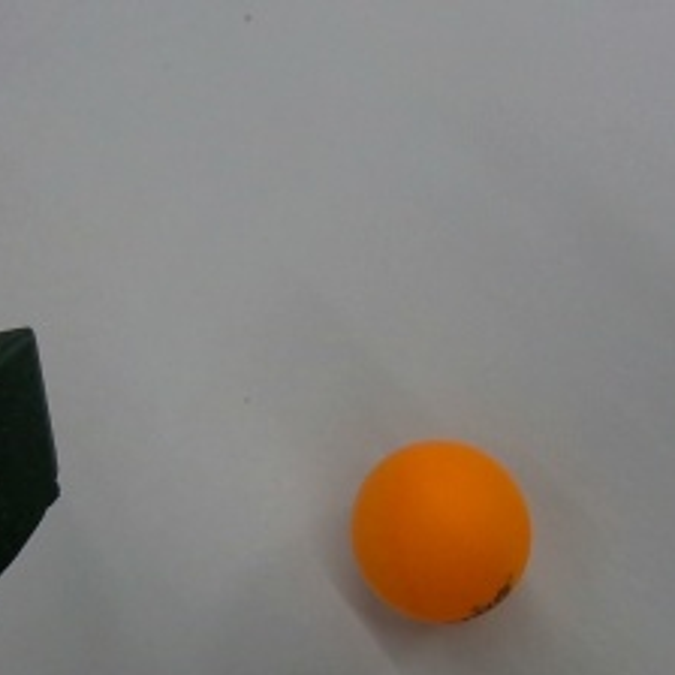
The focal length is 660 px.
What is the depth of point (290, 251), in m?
0.199
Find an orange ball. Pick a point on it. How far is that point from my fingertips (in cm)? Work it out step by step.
Where the fingertips would meet: at (378, 411), depth ≈ 11.2 cm
Orange ball: at (441, 528), depth ≈ 13.1 cm
Forward = object depth - fingertip depth = 13.1 - 11.2 = 1.9 cm
Right of the fingertips ≈ 1.4 cm
Down from the fingertips ≈ 2.5 cm
Total distance = √(forward² + right² + down²) = √(1.9² + 1.4² + 2.5²) = 3.4 cm
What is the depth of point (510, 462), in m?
0.169
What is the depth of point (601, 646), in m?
0.151
